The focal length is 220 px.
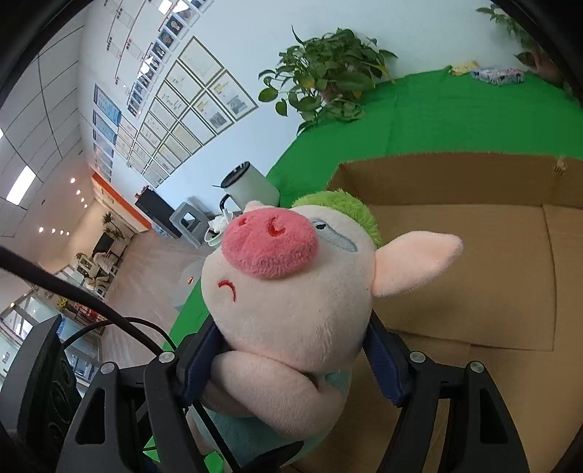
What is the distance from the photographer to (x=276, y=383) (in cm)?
7.2

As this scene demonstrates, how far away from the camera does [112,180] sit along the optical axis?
3.617 metres

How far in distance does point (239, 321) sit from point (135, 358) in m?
3.318

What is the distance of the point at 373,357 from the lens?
3.39 inches

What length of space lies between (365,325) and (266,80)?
3.343 feet

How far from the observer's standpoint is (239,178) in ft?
1.336

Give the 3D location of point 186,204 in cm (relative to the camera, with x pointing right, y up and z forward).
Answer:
(-135.5, 62.2, 260.9)

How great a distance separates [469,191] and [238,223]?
24.7cm

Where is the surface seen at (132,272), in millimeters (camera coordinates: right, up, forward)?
(-3794, -472, 4337)

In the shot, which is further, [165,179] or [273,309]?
[165,179]

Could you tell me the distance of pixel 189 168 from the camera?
6.672 feet

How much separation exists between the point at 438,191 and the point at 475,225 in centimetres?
6.0

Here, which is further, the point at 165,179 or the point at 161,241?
the point at 161,241

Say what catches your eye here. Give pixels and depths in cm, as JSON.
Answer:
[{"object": "open brown cardboard box", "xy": [473, 254], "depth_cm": 17.8}]

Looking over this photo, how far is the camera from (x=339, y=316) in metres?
0.082

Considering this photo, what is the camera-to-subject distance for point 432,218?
0.763 ft

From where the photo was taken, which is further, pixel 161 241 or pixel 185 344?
pixel 161 241

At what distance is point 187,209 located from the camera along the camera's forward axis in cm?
262.3
